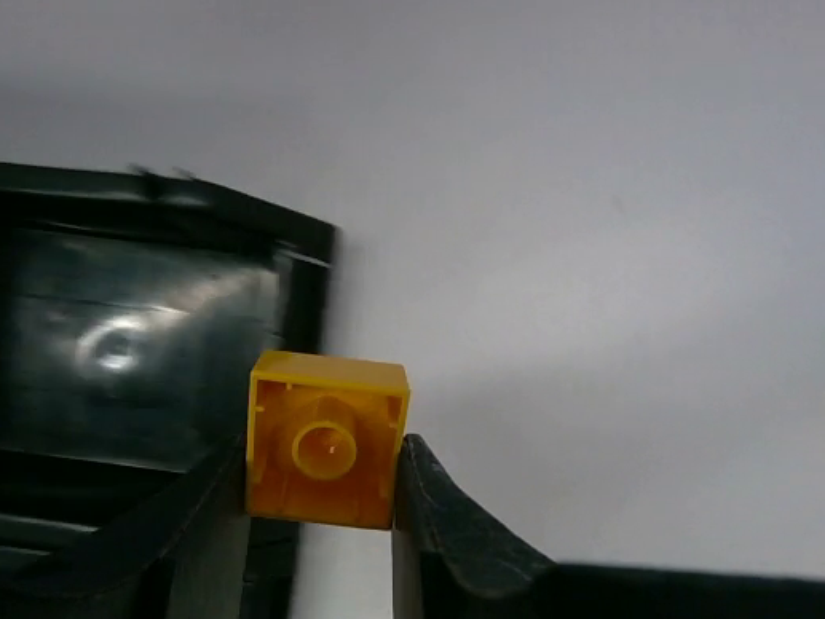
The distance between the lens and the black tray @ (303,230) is 22 cm.
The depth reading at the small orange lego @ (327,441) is 13 cm.
